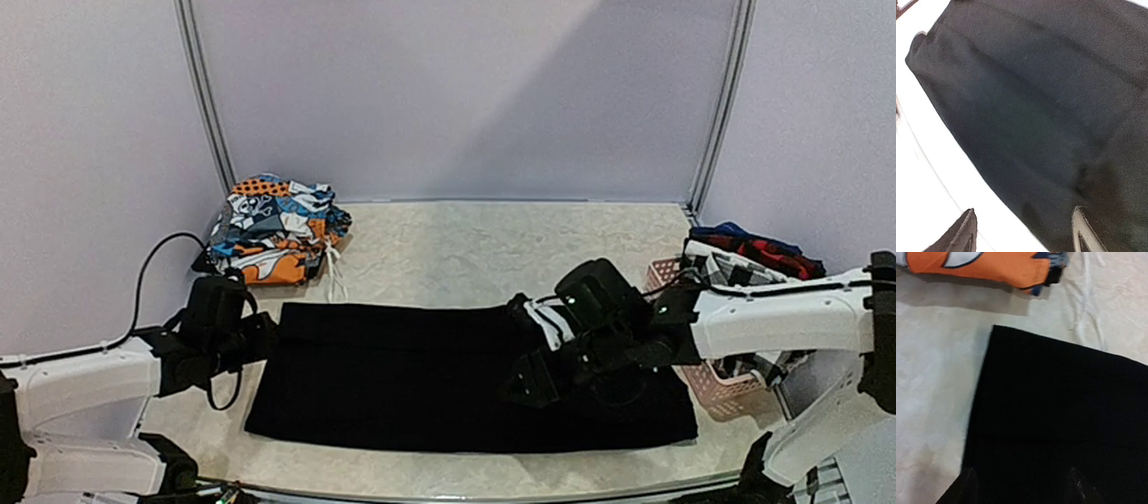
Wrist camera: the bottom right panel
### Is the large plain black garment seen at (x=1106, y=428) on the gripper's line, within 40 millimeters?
nope

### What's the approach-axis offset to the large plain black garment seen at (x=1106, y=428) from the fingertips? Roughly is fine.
86 millimeters

